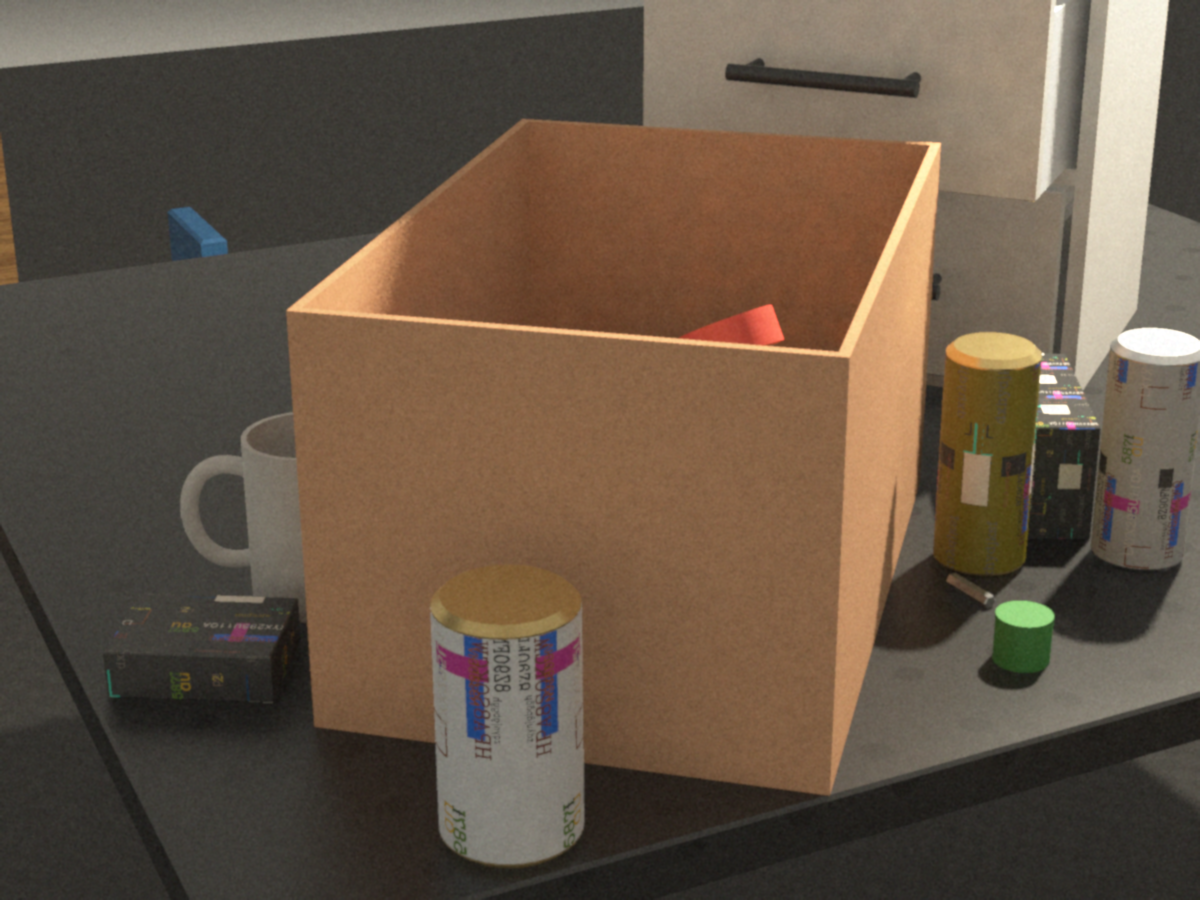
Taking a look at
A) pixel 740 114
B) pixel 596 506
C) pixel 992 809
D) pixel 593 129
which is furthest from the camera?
pixel 992 809

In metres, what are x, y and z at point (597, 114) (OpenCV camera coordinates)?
(-0.006, -0.783, 4.762)

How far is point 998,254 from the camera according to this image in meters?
1.391

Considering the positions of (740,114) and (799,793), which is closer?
(799,793)

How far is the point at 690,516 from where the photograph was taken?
0.926 meters

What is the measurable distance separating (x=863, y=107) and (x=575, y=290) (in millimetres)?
219

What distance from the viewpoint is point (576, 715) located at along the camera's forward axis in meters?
0.898

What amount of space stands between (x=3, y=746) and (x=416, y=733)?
1285 mm

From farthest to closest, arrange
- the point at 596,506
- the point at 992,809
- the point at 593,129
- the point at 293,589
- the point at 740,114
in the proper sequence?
the point at 992,809 → the point at 740,114 → the point at 593,129 → the point at 293,589 → the point at 596,506

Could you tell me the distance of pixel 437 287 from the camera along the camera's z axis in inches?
44.47

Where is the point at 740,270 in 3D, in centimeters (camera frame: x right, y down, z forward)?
(8.8, -11.2, 127.3)

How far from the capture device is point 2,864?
196.1cm

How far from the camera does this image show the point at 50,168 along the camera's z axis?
433.8 cm

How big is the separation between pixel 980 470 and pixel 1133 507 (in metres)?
0.094

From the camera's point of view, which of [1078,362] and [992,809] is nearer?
[1078,362]

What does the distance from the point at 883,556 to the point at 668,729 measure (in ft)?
0.653

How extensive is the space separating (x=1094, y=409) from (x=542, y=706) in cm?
66.5

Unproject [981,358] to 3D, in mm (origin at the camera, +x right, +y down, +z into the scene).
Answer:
(210, -50, 1124)

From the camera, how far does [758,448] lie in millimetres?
905

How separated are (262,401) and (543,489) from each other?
1.777 ft

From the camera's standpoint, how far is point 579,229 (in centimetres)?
129.0

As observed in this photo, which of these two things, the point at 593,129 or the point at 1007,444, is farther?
the point at 593,129

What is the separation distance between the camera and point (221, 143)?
14.856ft
